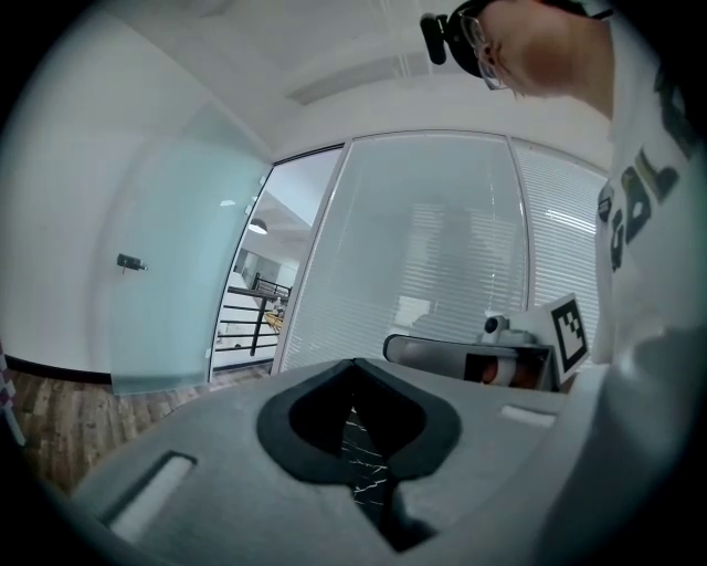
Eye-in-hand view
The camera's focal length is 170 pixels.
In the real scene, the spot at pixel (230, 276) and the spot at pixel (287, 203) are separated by 122 cm, point to point.
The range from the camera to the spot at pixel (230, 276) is 135 cm.
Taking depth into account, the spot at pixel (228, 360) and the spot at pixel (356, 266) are 195 cm apart.
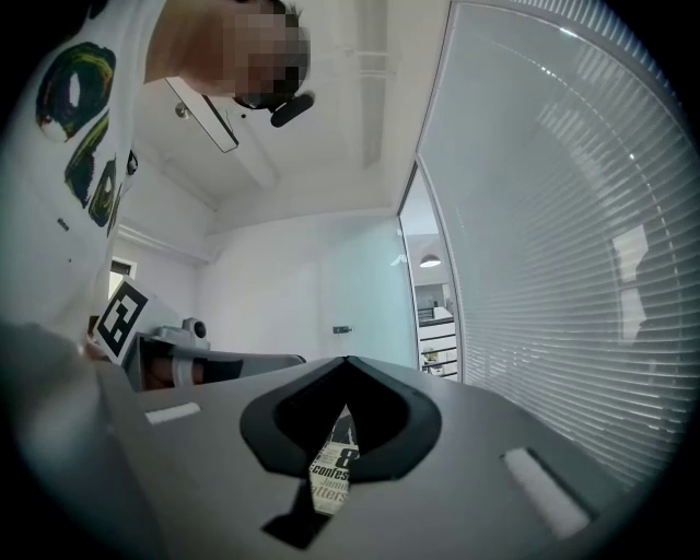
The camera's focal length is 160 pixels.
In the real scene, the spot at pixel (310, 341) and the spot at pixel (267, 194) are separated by 225 cm, point to point.
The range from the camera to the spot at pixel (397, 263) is 187 cm.
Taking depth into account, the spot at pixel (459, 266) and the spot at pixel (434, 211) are 43 cm apart.
